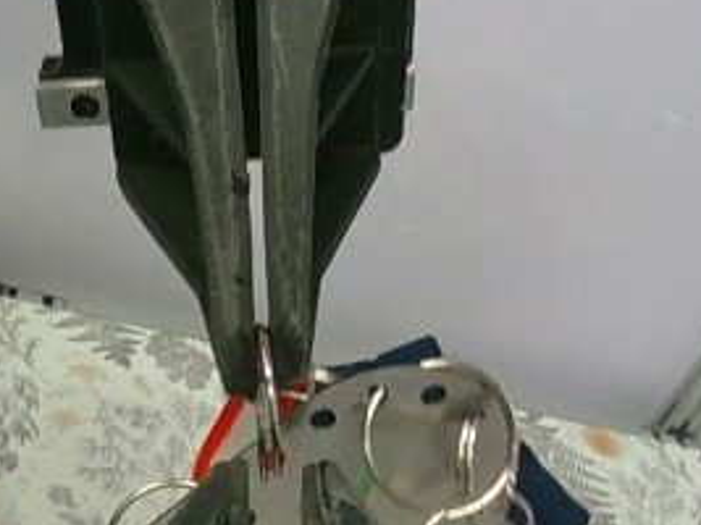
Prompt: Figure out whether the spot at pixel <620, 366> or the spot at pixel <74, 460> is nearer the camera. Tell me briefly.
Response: The spot at pixel <74, 460> is nearer.

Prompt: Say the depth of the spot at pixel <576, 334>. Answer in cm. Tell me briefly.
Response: Close to 99.5 cm.

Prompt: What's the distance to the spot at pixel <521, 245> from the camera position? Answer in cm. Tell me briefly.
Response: About 92.5 cm from the camera.

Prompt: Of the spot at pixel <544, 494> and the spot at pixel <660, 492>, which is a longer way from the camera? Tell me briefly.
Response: The spot at pixel <660, 492> is further away.

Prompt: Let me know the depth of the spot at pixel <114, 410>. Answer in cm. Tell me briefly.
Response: 72.5 cm.

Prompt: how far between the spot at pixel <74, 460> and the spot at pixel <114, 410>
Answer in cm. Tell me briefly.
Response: roughly 6.5 cm

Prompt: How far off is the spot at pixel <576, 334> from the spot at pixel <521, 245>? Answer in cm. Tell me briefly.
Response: I'd say 12.7 cm.

